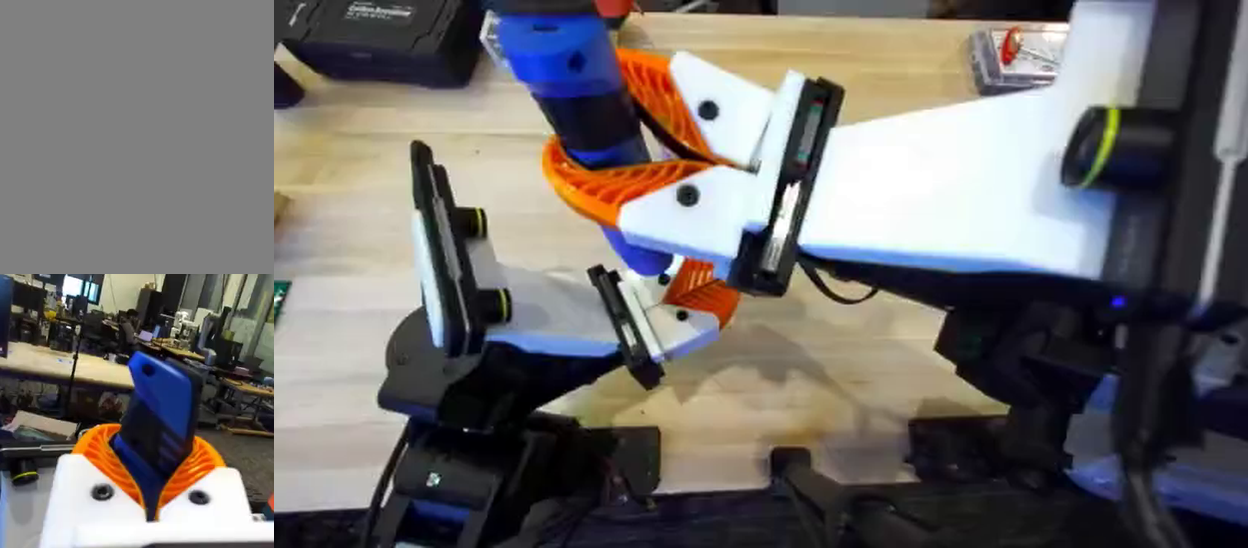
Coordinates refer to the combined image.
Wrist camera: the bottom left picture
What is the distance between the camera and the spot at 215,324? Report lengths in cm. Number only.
470.5
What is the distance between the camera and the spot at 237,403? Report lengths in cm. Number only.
440.3
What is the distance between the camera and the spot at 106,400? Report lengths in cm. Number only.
266.2
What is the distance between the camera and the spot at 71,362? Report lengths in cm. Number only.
248.9
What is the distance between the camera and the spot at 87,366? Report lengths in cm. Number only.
259.4
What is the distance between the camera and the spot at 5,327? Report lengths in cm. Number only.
138.0
